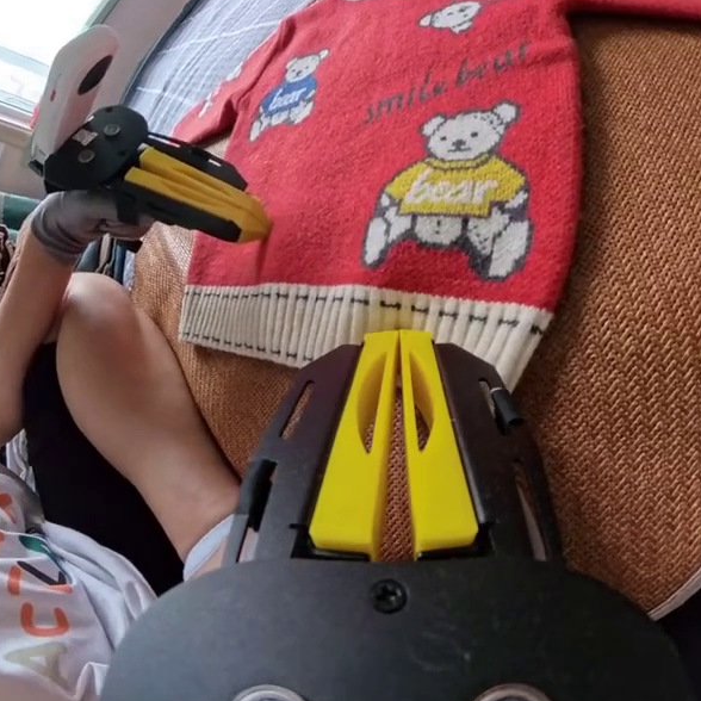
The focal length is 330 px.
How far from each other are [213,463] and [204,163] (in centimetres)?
22.1

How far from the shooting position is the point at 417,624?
0.041m

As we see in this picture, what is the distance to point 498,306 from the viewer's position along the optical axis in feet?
0.431

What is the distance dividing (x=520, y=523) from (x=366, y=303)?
0.133 metres

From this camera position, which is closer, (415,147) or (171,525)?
(415,147)

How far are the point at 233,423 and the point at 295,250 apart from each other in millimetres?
135

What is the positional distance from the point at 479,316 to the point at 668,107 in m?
0.159

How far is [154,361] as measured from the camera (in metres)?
0.306

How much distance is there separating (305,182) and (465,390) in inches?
7.85

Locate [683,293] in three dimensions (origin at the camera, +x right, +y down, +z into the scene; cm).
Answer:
(13.2, -2.3, 8.9)

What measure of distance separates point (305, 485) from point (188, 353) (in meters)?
0.277

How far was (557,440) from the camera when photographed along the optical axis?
11.8cm

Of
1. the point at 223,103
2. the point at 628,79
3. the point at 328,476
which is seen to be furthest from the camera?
the point at 223,103

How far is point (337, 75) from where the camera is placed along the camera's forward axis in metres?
0.232

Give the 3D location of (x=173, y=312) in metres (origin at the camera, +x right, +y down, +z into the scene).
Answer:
(-0.194, -0.039, 0.343)

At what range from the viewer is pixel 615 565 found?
0.296 ft

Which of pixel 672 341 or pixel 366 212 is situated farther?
pixel 366 212

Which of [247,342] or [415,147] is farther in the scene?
[247,342]

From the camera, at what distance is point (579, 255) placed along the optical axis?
0.119 metres

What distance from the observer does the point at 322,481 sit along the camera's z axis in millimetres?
74

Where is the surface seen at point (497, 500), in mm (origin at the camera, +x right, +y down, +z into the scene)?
(30, 32, 62)

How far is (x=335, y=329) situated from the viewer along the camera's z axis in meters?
0.184

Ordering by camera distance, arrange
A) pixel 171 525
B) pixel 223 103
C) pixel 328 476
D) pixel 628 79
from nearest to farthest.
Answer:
pixel 328 476 → pixel 628 79 → pixel 171 525 → pixel 223 103
